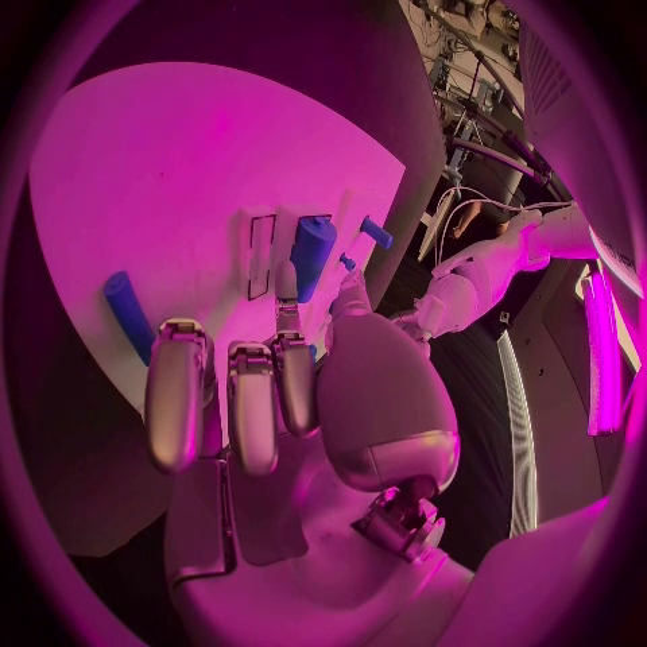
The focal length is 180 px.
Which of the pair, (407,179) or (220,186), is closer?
(220,186)

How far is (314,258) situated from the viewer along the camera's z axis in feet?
0.444

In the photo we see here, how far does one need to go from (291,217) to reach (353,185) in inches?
3.94

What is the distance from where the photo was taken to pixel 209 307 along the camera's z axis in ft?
0.394

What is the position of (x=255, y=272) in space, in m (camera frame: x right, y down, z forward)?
(-0.047, -0.030, 0.127)

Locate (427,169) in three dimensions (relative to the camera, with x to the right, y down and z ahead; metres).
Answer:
(0.278, -0.315, 0.348)

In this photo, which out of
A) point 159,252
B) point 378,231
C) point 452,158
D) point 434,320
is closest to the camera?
point 159,252

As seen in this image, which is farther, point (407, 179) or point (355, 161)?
point (407, 179)

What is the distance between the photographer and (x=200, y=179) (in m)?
0.070

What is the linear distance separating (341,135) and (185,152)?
12.2 centimetres

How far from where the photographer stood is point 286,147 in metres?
0.096

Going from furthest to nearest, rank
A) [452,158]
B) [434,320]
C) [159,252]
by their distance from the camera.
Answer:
[452,158], [434,320], [159,252]

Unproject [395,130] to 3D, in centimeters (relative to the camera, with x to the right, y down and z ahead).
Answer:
(9.9, -20.1, 17.0)

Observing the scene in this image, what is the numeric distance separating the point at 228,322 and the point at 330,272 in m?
0.141

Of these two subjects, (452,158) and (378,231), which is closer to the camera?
(378,231)

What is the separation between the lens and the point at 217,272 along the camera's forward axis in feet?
0.364

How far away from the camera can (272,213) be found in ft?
0.355

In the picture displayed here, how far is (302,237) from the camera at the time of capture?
0.412ft

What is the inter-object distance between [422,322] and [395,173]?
0.206 meters

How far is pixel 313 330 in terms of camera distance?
315 mm

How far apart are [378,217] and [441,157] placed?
400mm

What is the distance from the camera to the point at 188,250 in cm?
8.5

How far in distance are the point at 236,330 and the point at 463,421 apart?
1703 mm
